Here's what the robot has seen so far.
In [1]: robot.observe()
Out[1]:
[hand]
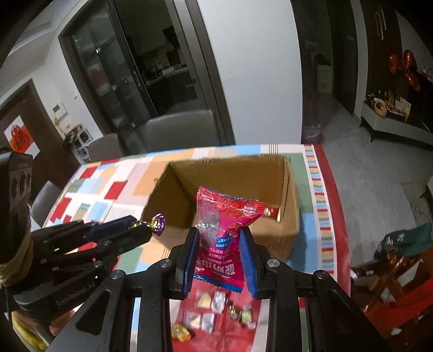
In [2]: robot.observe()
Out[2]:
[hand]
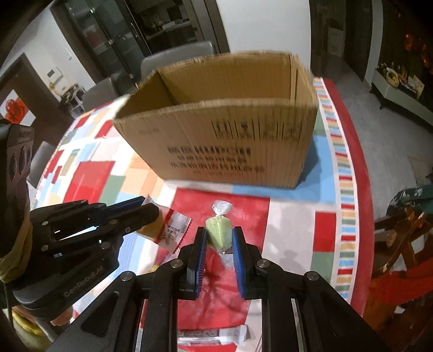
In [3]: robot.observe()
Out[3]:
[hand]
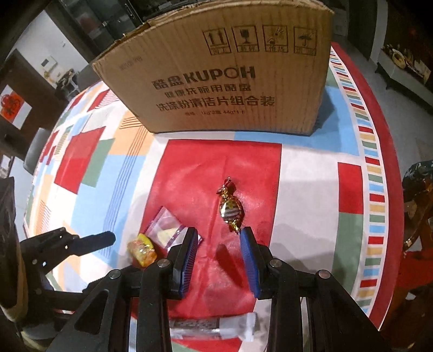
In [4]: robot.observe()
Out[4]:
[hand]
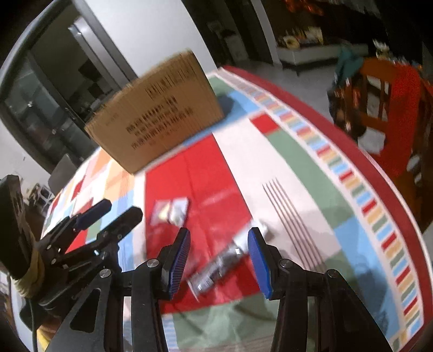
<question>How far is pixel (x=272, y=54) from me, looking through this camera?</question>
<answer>1.889 m.</answer>
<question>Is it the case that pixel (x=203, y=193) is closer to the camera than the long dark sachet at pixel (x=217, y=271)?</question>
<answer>No.</answer>
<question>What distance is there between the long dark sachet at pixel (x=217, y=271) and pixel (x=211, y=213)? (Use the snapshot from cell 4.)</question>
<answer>0.078 m.</answer>
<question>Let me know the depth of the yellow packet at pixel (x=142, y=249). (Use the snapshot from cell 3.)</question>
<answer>0.167 m.</answer>
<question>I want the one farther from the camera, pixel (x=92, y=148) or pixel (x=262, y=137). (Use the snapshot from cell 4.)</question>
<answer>Pixel (x=92, y=148).</answer>
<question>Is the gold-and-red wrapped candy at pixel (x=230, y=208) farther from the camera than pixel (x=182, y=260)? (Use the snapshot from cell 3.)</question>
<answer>Yes.</answer>
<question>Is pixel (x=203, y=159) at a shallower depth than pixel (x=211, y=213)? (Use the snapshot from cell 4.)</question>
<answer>No.</answer>
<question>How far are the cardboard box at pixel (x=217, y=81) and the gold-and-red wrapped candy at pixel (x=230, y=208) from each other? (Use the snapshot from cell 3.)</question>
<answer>0.121 m.</answer>
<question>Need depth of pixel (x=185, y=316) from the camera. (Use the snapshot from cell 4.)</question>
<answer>0.148 m.</answer>
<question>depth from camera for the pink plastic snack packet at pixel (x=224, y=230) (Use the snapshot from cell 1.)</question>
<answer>0.117 m.</answer>
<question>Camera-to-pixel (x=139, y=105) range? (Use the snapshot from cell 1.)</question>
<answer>1.441 m.</answer>
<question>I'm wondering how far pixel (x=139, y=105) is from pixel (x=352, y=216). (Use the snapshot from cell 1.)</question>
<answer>2.171 m.</answer>
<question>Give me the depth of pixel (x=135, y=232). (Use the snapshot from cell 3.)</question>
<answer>0.198 m.</answer>
